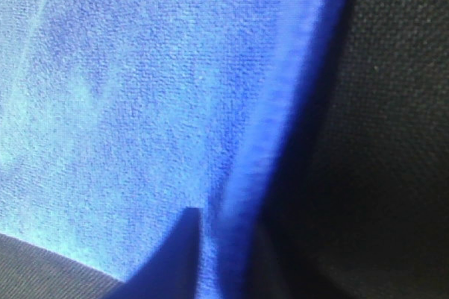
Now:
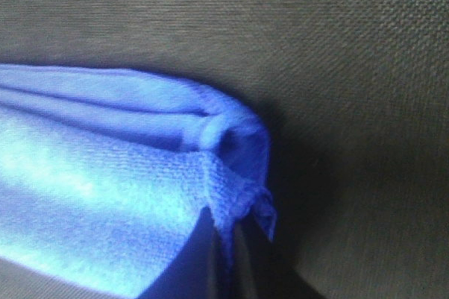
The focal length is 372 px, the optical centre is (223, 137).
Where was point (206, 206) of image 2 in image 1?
moved
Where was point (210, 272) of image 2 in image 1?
on the gripper
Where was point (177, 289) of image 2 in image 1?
on the gripper
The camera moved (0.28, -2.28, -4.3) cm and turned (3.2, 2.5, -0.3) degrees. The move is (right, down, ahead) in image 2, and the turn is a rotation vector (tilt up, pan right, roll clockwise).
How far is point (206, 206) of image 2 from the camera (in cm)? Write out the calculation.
In image 1: it moved, so can't triangulate
Depth by eye ≈ 11.5 cm
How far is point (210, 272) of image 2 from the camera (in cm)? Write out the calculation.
In image 1: it moves with the camera, so can't triangulate
Depth by eye ≈ 7.9 cm
